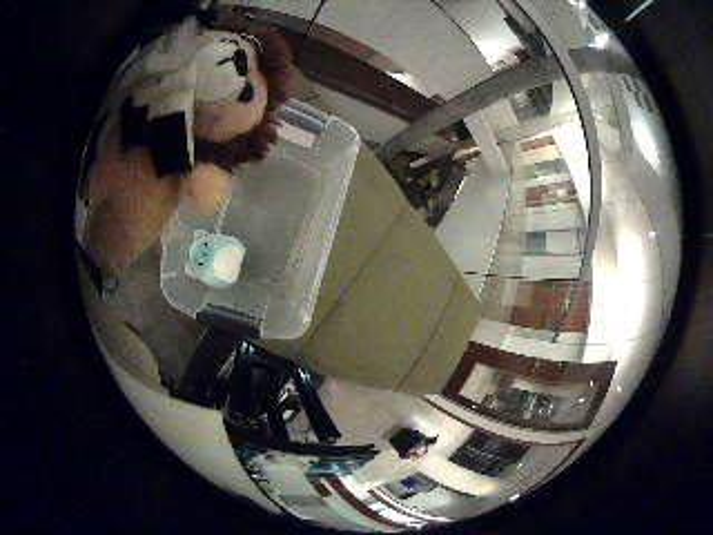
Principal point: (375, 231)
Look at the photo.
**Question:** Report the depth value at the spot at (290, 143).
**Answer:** 0.39 m.

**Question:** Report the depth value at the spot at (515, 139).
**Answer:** 4.88 m.

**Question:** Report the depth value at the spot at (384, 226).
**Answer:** 0.62 m.

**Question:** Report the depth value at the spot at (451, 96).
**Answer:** 3.41 m.

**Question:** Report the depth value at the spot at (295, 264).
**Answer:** 0.41 m.

